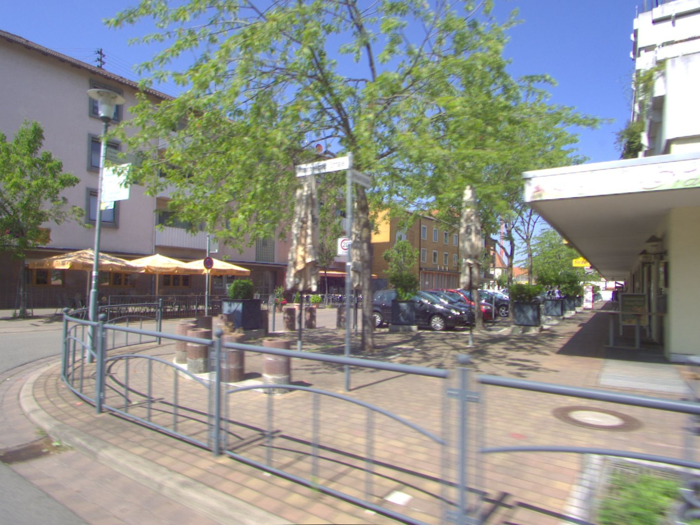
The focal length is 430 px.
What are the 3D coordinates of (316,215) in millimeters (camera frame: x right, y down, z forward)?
(-616, -821, 7758)

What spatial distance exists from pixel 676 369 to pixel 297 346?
22.3 feet

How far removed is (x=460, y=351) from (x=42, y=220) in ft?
59.4

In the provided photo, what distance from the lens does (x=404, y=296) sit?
12.6 meters

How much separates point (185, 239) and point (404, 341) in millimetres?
20034

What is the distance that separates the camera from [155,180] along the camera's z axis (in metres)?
7.79

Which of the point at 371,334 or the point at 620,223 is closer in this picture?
the point at 371,334

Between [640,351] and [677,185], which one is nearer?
[677,185]

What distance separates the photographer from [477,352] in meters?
8.81

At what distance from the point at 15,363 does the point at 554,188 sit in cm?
956

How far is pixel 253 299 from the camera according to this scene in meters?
10.2

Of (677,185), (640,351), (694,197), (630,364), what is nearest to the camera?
(677,185)

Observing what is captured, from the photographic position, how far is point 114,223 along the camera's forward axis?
23.5 m

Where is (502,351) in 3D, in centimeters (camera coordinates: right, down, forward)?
(312, 177, 896)

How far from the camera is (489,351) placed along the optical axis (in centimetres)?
899

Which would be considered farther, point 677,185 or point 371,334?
point 371,334

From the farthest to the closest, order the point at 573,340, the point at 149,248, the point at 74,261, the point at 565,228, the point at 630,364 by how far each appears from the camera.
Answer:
the point at 149,248
the point at 74,261
the point at 573,340
the point at 565,228
the point at 630,364

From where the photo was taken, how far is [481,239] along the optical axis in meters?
9.49

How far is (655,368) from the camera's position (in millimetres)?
7325

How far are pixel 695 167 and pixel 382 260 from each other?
41.8 m

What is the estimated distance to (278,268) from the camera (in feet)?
111

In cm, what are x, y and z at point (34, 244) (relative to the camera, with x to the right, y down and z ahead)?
(-1297, -71, 1708)

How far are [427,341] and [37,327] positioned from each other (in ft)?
41.7
